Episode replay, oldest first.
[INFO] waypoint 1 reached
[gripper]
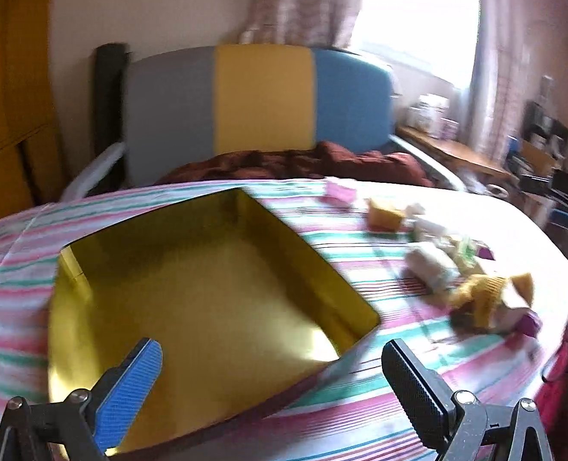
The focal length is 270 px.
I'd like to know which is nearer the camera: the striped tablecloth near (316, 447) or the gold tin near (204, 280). Of the striped tablecloth near (316, 447) and the gold tin near (204, 280), the camera is closer to the striped tablecloth.
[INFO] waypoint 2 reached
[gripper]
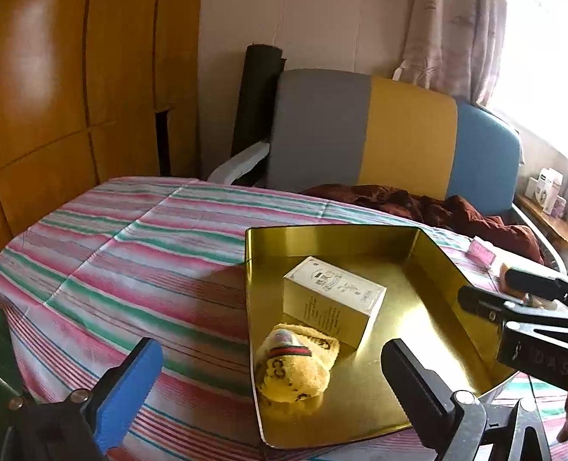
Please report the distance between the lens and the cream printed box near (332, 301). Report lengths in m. Along the camera's viewing axis, the cream printed box near (332, 301) is 0.241 meters out.
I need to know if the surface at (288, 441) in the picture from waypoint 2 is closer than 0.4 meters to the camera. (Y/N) Y
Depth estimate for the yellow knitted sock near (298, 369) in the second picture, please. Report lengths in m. From the lens, the yellow knitted sock near (298, 369) in the second picture is about 0.173 meters away.
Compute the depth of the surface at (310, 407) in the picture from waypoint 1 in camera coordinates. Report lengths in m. Seen from the camera, the surface at (310, 407) in the picture from waypoint 1 lies at a depth of 0.180 meters.
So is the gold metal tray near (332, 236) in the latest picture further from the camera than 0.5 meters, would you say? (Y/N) N
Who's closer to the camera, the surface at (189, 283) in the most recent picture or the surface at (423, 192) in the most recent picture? Weighing the surface at (189, 283) in the most recent picture against the surface at (423, 192) in the most recent picture for camera distance, the nearer is the surface at (189, 283) in the most recent picture.
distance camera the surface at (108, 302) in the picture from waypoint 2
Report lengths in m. The camera sees the surface at (108, 302) in the picture from waypoint 2 at a depth of 0.272 meters.
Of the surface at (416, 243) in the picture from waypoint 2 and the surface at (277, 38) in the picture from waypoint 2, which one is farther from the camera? As for the surface at (277, 38) in the picture from waypoint 2 and the surface at (416, 243) in the picture from waypoint 2, the farther away is the surface at (277, 38) in the picture from waypoint 2.
